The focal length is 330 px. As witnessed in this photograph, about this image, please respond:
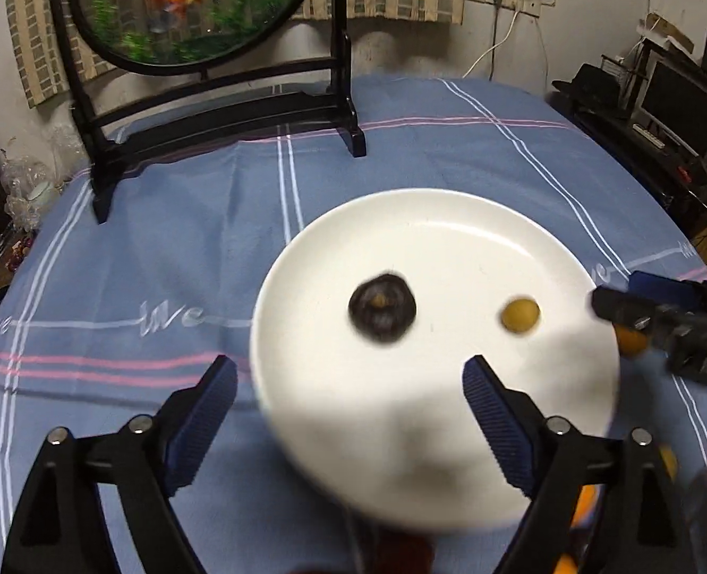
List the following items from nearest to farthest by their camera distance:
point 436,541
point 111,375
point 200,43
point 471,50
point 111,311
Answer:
point 436,541, point 111,375, point 111,311, point 200,43, point 471,50

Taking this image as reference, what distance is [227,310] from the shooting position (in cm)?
23.5

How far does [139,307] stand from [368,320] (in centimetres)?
18.8

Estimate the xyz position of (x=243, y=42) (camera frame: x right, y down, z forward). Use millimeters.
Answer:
(-126, -278, 279)

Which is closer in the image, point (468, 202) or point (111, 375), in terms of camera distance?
point (111, 375)

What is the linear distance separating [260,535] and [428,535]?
0.315 feet

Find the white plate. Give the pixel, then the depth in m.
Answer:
[454,219], 0.268 m

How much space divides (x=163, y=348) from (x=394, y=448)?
174mm

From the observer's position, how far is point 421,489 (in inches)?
6.10

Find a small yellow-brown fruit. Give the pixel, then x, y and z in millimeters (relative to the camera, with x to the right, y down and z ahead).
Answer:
(520,315), at (115, 21, 204)

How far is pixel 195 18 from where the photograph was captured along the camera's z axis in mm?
237

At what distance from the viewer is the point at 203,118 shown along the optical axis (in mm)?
339

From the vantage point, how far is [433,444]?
0.577ft

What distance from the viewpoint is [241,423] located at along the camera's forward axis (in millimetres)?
183

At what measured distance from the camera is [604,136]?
799 mm

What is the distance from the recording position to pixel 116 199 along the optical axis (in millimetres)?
330

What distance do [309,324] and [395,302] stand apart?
60mm

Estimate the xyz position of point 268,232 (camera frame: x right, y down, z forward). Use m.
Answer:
(-0.076, -0.049, 0.283)

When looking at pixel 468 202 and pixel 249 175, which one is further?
pixel 249 175

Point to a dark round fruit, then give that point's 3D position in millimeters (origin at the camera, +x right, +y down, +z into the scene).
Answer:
(381, 307), at (18, 13, 206)

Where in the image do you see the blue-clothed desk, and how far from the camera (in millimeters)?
[162,251], 265 millimeters
